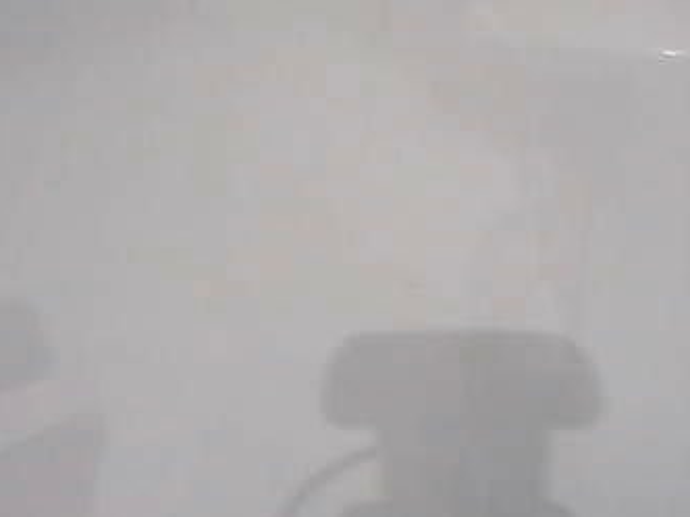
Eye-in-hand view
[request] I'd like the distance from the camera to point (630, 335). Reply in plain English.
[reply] From the viewpoint of this photo, point (630, 335) is 250 mm away.
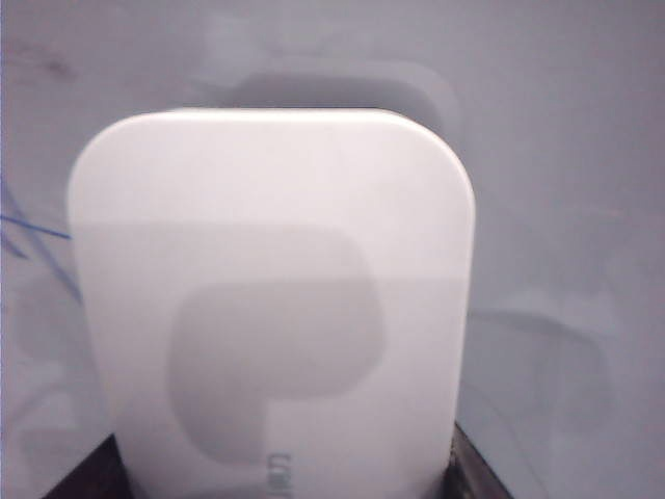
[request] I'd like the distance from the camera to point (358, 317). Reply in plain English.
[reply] From the viewpoint of this photo, point (358, 317) is 78 mm away.
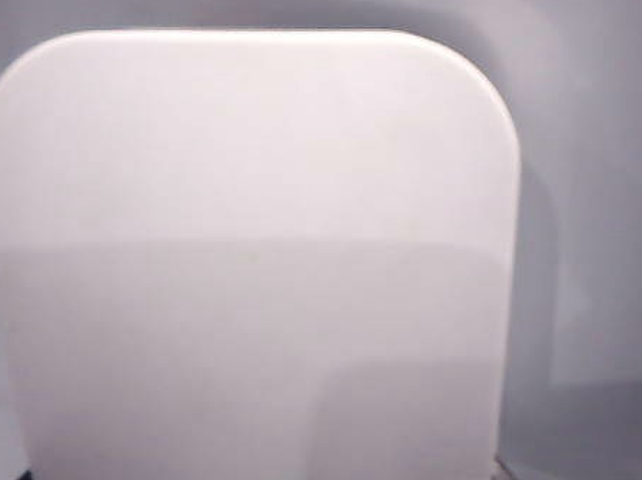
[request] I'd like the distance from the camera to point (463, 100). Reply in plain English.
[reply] From the viewpoint of this photo, point (463, 100) is 71 mm away.
